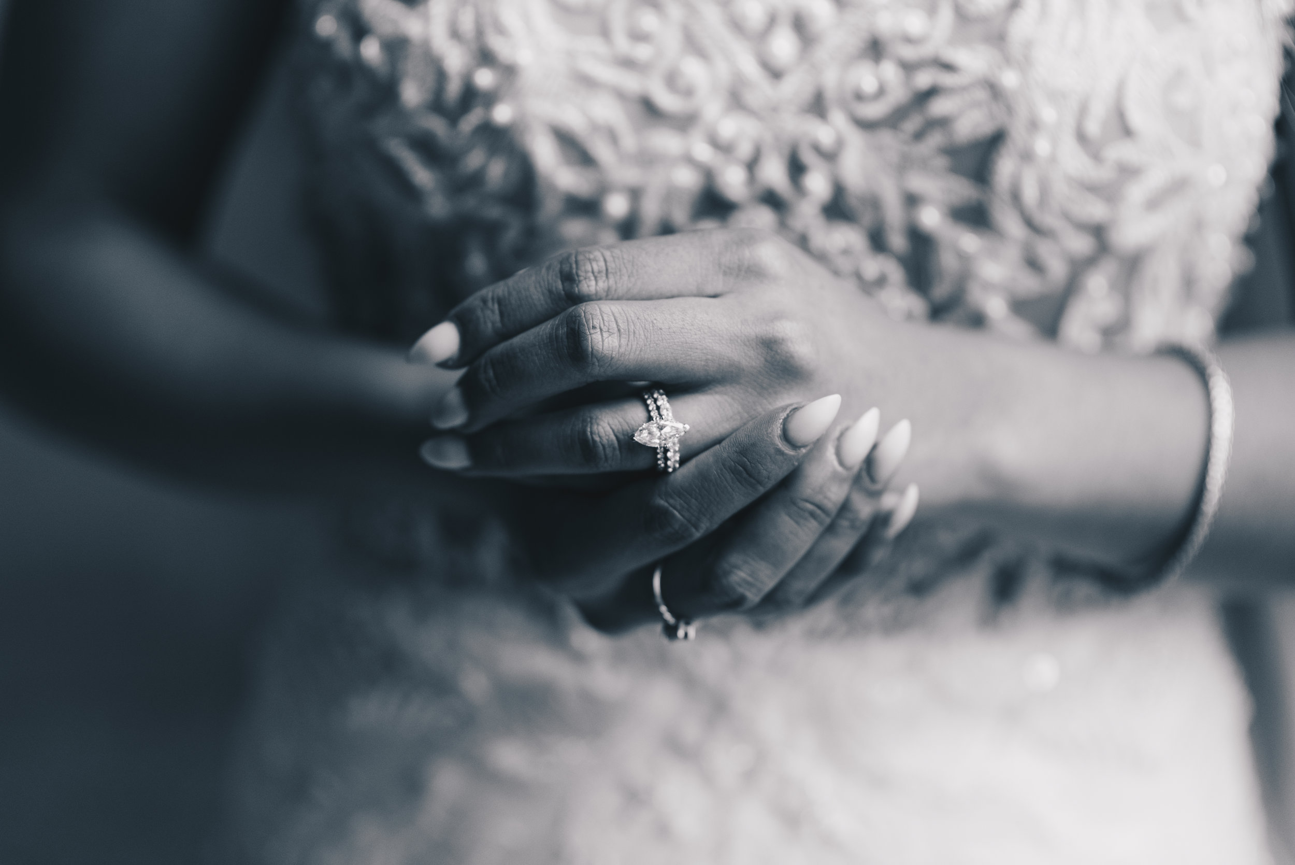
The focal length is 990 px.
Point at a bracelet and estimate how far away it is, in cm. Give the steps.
Position in the image: (1212, 458)
Edge pixels: (1176, 578), (1212, 352)
Apparent span = sqrt((1212 - 1176)**2 + (578 - 352)**2) = 229 px
Physical span ~ 6.0 cm
Distance = focal length * physical span / apparent span = 990 * 6.0 / 229 = 25.9 cm
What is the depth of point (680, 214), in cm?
26.3
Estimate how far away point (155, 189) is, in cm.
28.3
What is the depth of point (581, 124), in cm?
25.1
